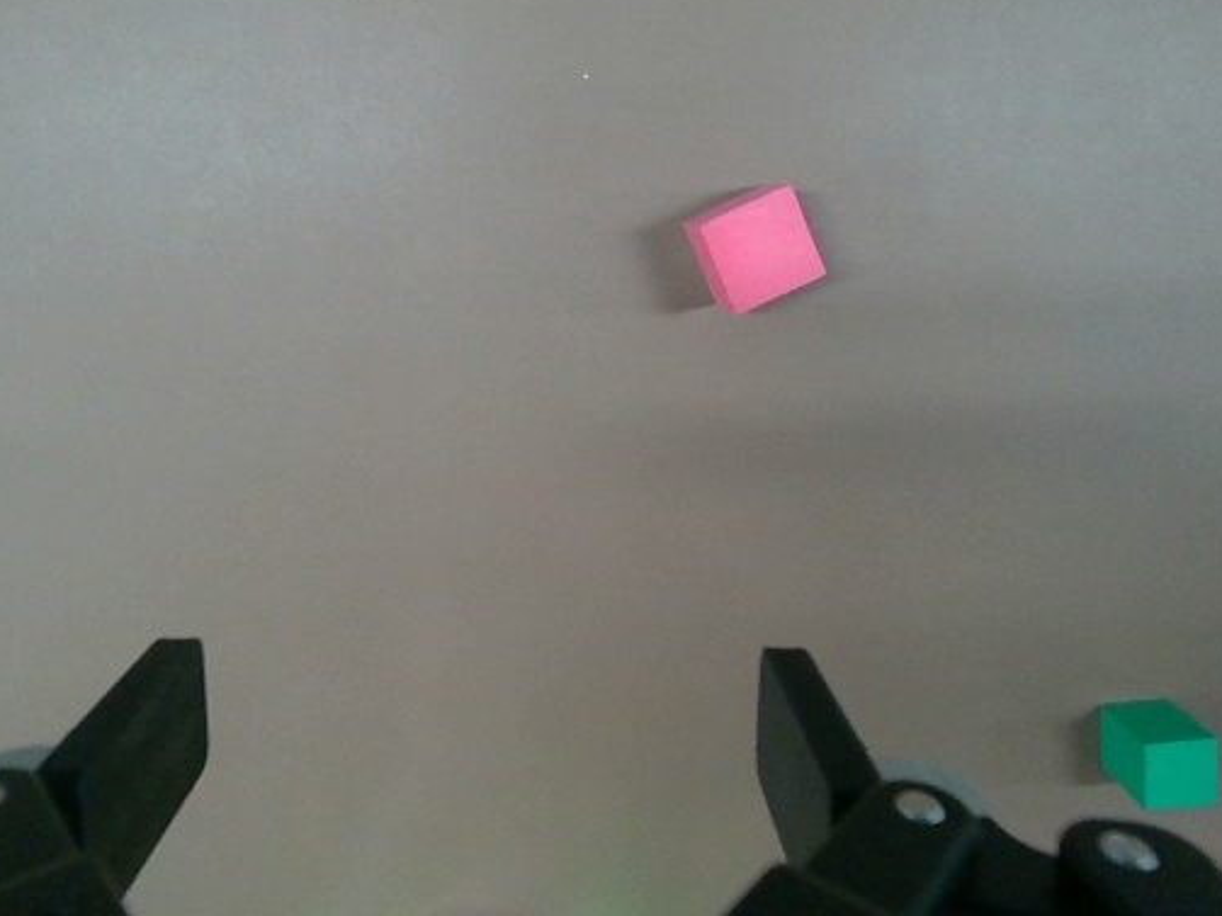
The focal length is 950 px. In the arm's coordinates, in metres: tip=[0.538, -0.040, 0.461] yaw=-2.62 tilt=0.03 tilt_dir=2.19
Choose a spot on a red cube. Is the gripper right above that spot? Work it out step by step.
Red cube: at (759, 251)
Spot straight below the gripper: (525, 356)
Gap right in the picture ~ 0.141 m
Gap up in the picture ~ 0.068 m
Picture right, in the arm's axes = (cos(yaw), sin(yaw)) = (cos(-2.62), sin(-2.62)) = (-0.867, -0.498)
Picture up, in the arm's axes = (-sin(yaw), cos(yaw)) = (0.498, -0.867)
Move = gap right * picture right + gap up * picture up = 0.141 * (-0.867, -0.498) + 0.068 * (0.498, -0.867) = (-0.088, -0.129) m
Target = tip + move = (0.538, -0.040) + (-0.088, -0.129) = (0.450, -0.169) m
Length of the move = sqrt((-0.088)**2 + (-0.129)**2) = 0.156 m
Lined up (within 0.02 m)? 0.156 >= 0.02, so no
